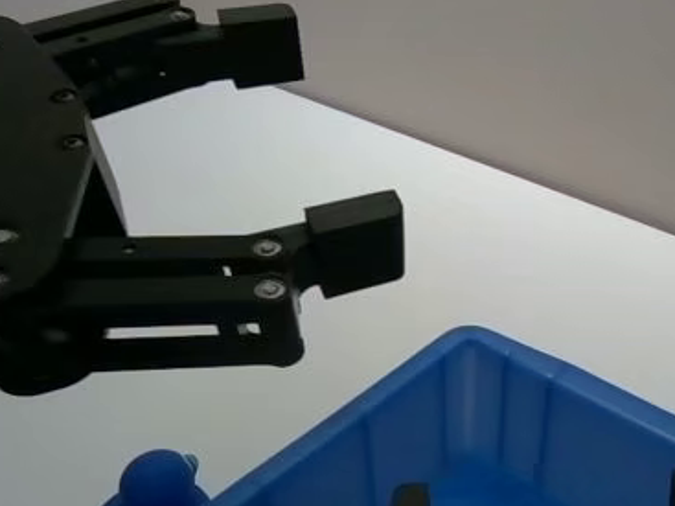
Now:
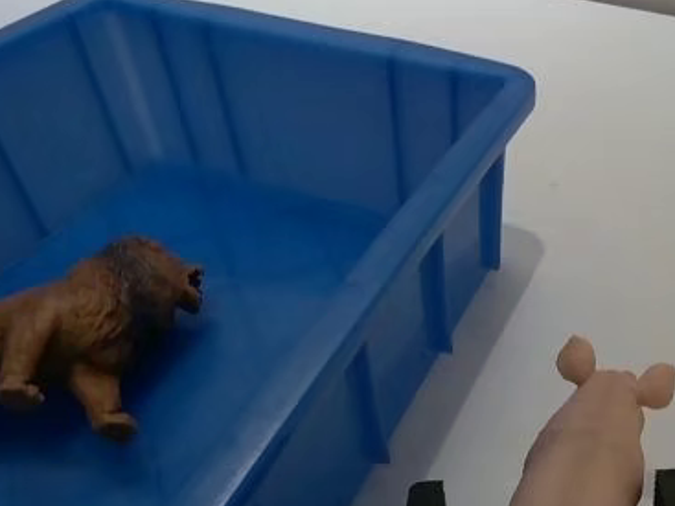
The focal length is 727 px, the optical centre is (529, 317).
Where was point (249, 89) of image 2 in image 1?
[571, 435]
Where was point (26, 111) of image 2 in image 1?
[394, 435]
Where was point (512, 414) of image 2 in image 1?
out of view
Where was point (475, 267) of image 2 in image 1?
out of view
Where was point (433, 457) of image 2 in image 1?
out of view
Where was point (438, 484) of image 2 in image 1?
out of view
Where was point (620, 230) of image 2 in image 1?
out of view
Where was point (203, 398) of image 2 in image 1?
out of view
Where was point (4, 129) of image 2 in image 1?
[377, 452]
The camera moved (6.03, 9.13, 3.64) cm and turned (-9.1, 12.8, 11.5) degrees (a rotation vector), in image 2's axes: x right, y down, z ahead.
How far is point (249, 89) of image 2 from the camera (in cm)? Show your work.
In image 1: (571, 435)
Lens distortion: small
Without the rotation = (571, 435) rotated by (9.1, -12.8, -11.5) degrees = (420, 325)
Parallax in y = 325 − 89 = 236 px
Pixels from centre = 325 − 317 = 8 px
Depth = (focal length × move down − pixels from centre × move ahead) ÷ parallax = (727 × 9.13 − 8 × 3.64) ÷ 236 = (6637.51 − 29.12) ÷ 236 = 6608.39 ÷ 236 = 28.0 cm
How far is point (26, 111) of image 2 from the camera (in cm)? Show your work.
In image 1: (394, 435)
Lens distortion: small
Without the rotation = (394, 435) rotated by (9.1, -12.8, -11.5) degrees = (237, 365)
Parallax in y = 365 − 111 = 254 px
Pixels from centre = 365 − 317 = 48 px
Depth = (focal length × move down − pixels from centre × move ahead) ÷ parallax = (727 × 9.13 − 48 × 3.64) ÷ 254 = (6637.51 − 174.72) ÷ 254 = 6462.79 ÷ 254 = 25.4 cm
